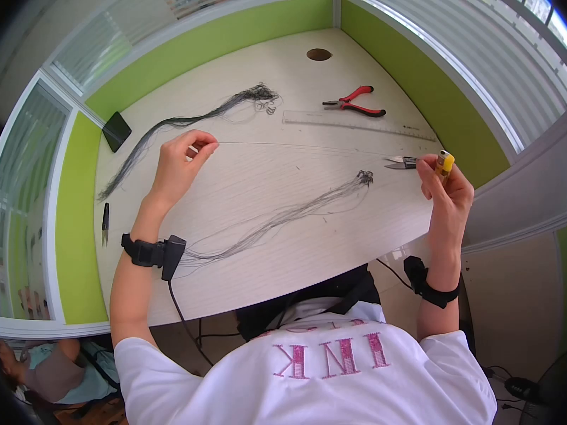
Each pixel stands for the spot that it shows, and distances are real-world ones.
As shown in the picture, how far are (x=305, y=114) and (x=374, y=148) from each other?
0.143m

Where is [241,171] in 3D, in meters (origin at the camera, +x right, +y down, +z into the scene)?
(-0.072, -0.070, 0.363)

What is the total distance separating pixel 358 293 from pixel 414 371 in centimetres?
31.9

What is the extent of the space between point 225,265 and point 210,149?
17.8 cm

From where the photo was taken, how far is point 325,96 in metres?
0.385

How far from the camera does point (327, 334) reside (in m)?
0.243

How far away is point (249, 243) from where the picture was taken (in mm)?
334

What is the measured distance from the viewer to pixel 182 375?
0.617 feet

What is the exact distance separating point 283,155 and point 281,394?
1.134 feet

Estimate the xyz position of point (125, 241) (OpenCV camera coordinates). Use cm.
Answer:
(-23.8, 4.4, 26.3)

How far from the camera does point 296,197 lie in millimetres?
342

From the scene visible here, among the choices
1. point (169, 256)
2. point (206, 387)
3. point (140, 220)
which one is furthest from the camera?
point (169, 256)

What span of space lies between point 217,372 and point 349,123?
0.438 metres

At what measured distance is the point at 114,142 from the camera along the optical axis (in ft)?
1.445

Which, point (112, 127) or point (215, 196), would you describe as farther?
point (112, 127)

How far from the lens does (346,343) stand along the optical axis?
21.9 cm

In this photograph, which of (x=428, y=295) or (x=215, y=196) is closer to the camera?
(x=428, y=295)

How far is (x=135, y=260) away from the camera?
248 millimetres

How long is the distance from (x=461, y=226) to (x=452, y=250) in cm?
3.1

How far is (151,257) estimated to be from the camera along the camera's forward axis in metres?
0.268

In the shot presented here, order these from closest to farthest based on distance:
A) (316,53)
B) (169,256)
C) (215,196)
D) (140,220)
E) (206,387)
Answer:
(206,387) < (140,220) < (169,256) < (215,196) < (316,53)

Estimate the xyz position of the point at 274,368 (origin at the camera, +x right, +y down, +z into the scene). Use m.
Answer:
(-0.011, 0.172, 0.194)
